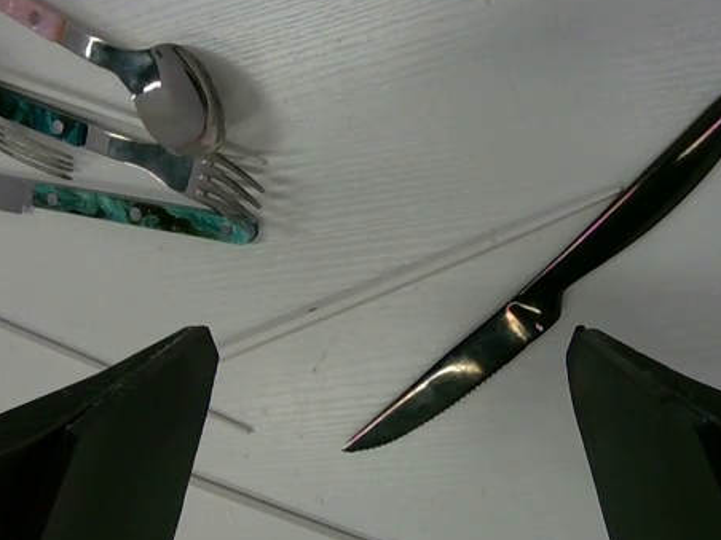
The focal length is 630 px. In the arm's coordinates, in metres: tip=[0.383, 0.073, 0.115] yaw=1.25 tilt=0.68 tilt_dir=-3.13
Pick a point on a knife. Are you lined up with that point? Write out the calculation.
Knife: at (691, 156)
Where the gripper would land if lowered vertically: (463, 245)
Error right in the picture: about 0.082 m
Error up in the picture: about 0.037 m
Picture right, in the arm's axes = (cos(yaw), sin(yaw)) = (cos(1.25), sin(1.25)) = (0.315, 0.949)
Picture up, in the arm's axes = (-sin(yaw), cos(yaw)) = (-0.949, 0.315)
Move = error right * picture right + error up * picture up = 0.082 * (0.315, 0.949) + 0.037 * (-0.949, 0.315) = (-0.009, 0.089) m
Goal = tip + move = (0.383, 0.073) + (-0.009, 0.089) = (0.374, 0.162) m
Distance to move = sqrt((-0.009)^2 + 0.089^2) = 0.089 m
Lined up (within 0.02 m)? 0.089 >= 0.02, so no
